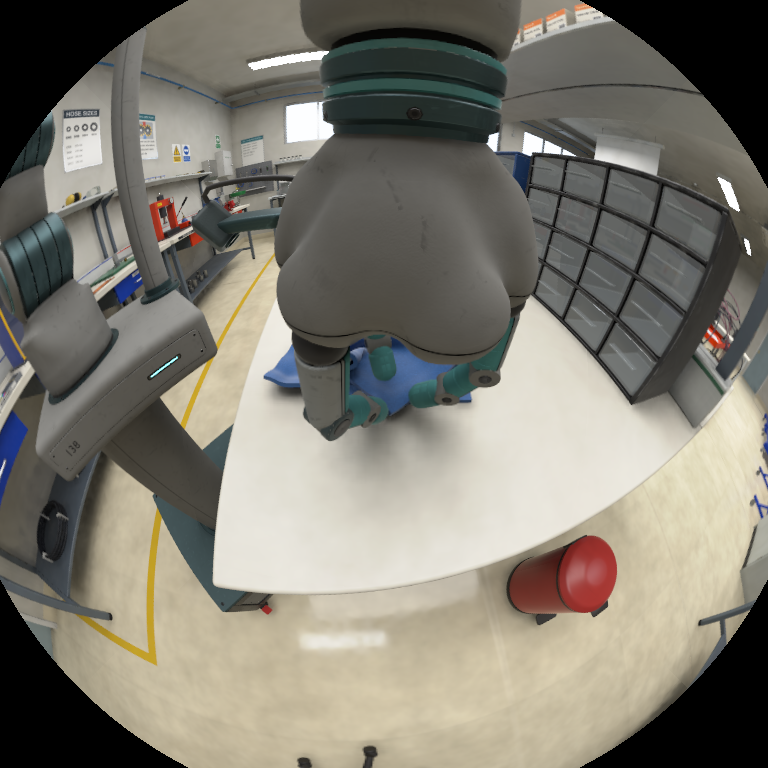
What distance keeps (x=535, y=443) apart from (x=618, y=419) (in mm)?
152

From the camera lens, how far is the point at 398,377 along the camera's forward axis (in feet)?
0.84

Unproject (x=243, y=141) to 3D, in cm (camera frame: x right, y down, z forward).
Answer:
(-250.8, -432.8, 267.7)

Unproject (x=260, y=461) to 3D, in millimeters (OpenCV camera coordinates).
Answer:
(-104, 65, 195)

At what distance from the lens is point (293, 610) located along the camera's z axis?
0.64 m

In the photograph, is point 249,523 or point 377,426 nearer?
point 249,523

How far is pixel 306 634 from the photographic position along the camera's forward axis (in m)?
0.58

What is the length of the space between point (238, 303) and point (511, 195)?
2.67 m

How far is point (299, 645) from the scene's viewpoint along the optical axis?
1.780ft

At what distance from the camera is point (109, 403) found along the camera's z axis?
0.19 metres

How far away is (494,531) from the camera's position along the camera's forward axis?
0.16 metres

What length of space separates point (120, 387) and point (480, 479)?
1.348 ft

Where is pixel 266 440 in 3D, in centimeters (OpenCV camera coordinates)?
(-10.4, 5.0, 21.0)

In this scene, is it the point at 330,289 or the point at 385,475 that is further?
the point at 385,475

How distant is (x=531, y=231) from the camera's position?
0.237 ft

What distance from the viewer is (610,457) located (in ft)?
0.64

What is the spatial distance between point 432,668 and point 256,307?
2672 mm

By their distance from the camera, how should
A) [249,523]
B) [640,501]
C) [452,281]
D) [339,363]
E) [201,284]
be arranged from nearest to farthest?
[452,281], [339,363], [249,523], [640,501], [201,284]

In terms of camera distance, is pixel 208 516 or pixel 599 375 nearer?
pixel 599 375

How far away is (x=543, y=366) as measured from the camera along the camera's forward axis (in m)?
0.29

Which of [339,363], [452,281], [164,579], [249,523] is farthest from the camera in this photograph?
[164,579]

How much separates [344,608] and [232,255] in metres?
3.85

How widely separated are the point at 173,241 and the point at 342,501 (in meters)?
2.19
